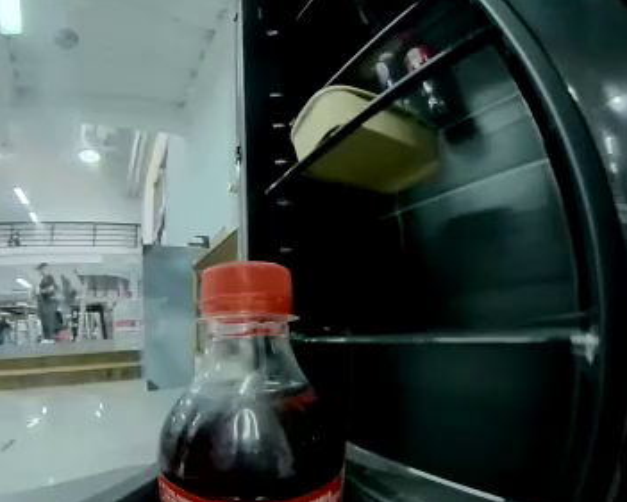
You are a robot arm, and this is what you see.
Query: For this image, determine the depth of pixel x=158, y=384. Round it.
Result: approximately 116 centimeters
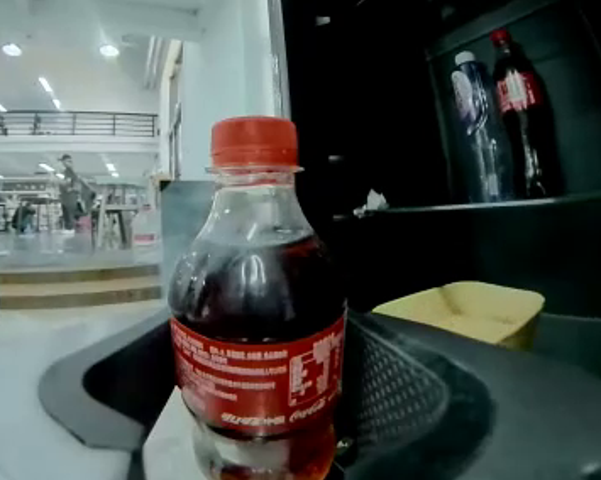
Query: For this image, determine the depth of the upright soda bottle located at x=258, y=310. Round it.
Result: approximately 6 centimeters
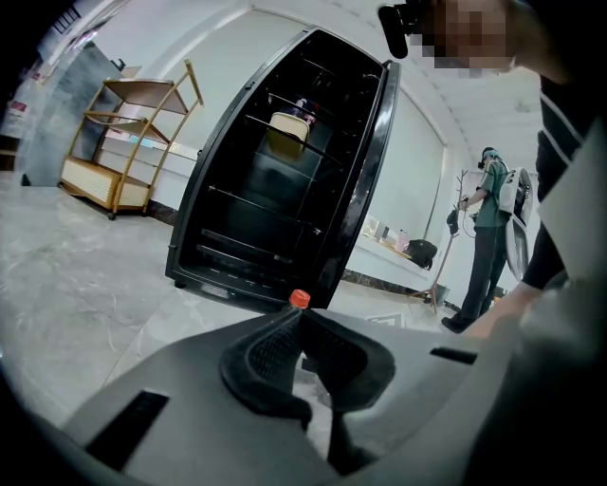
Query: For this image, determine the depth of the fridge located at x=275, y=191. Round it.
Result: approximately 61 centimeters
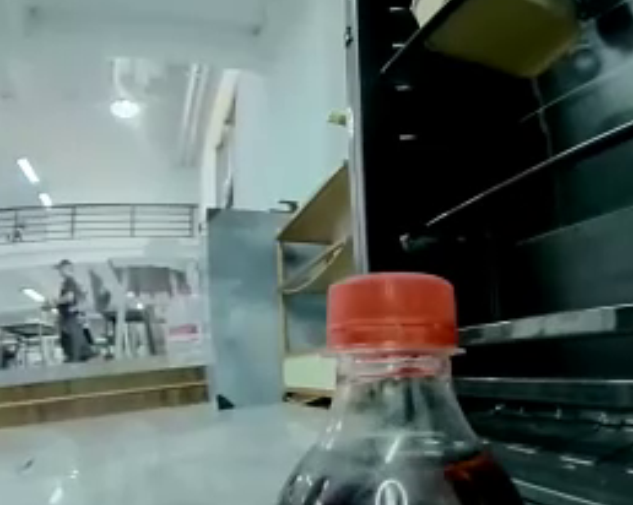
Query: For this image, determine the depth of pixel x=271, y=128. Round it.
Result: approximately 293 centimeters
